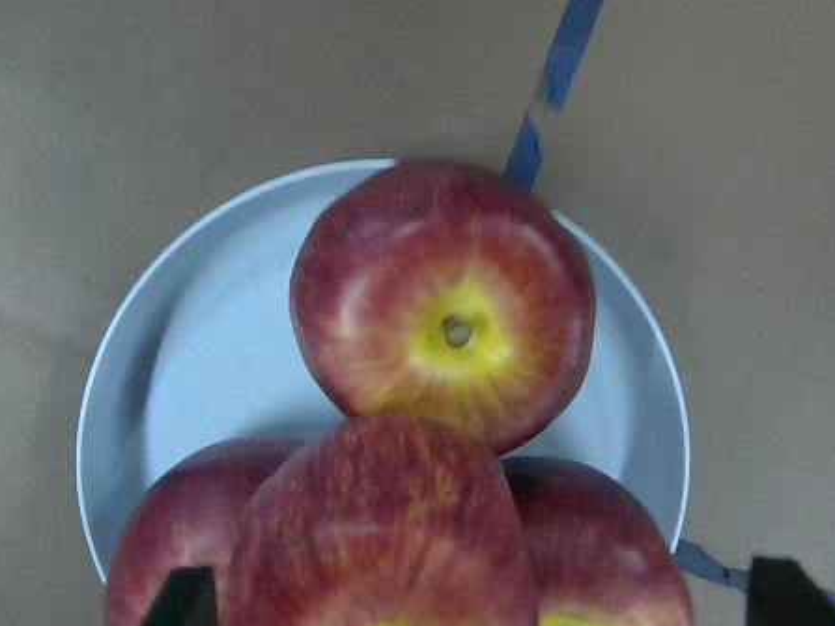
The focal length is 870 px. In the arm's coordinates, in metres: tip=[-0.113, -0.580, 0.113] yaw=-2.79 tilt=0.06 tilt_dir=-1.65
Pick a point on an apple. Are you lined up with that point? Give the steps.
Apple: at (382, 567)
Going straight down, the gripper lands at: (477, 582)
Offset right in the image ~ -0.017 m
Offset up in the image ~ 0.007 m
Image right, in the arm's axes = (cos(yaw), sin(yaw)) = (cos(-2.79), sin(-2.79)) = (-0.939, -0.344)
Image up, in the arm's axes = (-sin(yaw), cos(yaw)) = (0.344, -0.939)
Move = offset right * image right + offset up * image up = -0.017 * (-0.939, -0.344) + 0.007 * (0.344, -0.939) = (0.018, -0.001) m
Target = tip + move = (-0.113, -0.580) + (0.018, -0.001) = (-0.095, -0.581) m
Distance to move = sqrt(0.018**2 + (-0.001)**2) = 0.018 m
Lined up (within 0.02 m)? 0.018 < 0.02, so yes
